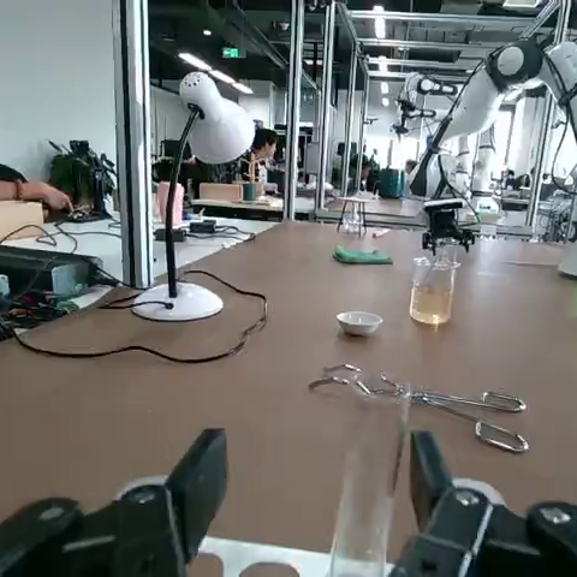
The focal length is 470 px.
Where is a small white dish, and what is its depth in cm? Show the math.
Location: (357, 323)
Edges: (339, 323), (380, 323)
Span in pixels = 380 − 339 = 41 px
True span ≈ 5.9 cm
Depth = focal length × true span ÷ span in pixels = 470 × 5.9 ÷ 41 = 67.6 cm
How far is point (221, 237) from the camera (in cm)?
150.9
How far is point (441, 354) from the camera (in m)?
0.645
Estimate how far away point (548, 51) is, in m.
1.172
